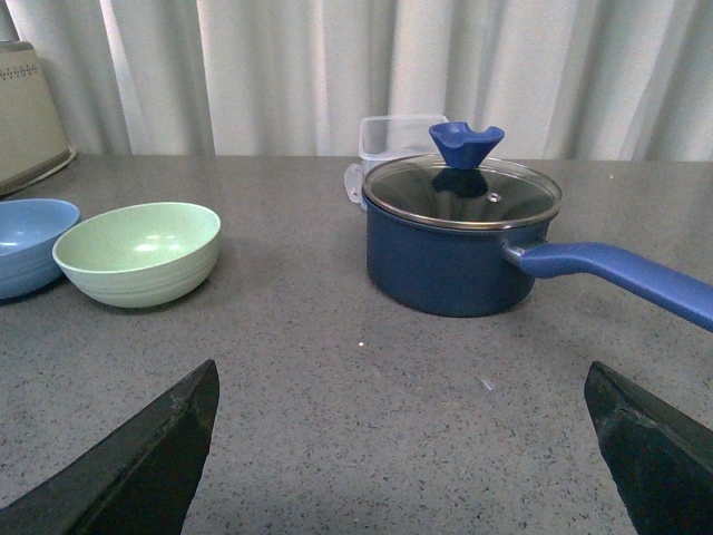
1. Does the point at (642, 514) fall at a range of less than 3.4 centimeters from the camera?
No.
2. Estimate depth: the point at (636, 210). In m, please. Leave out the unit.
0.580
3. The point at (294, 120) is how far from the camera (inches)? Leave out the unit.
30.4
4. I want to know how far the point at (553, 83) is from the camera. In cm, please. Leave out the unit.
69.6
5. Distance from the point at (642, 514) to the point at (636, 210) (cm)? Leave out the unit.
60.3
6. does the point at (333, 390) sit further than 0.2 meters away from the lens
Yes.
